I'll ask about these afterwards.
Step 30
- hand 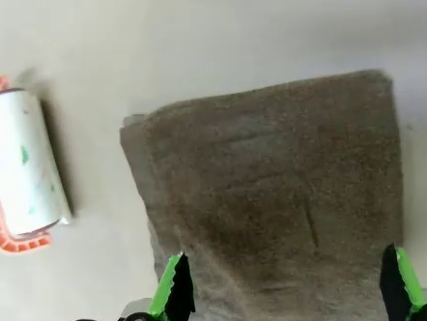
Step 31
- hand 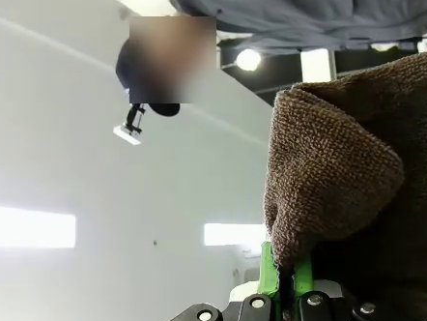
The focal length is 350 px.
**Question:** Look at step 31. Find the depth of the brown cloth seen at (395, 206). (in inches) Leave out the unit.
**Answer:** 4.8

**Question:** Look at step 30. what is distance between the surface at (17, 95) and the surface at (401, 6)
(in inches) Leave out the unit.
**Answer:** 9.9

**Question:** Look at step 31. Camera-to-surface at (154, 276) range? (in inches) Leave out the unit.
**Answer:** 87.5

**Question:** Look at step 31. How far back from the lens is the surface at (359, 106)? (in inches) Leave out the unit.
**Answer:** 4.8

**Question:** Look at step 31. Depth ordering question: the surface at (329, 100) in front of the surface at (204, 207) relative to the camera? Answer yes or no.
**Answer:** yes

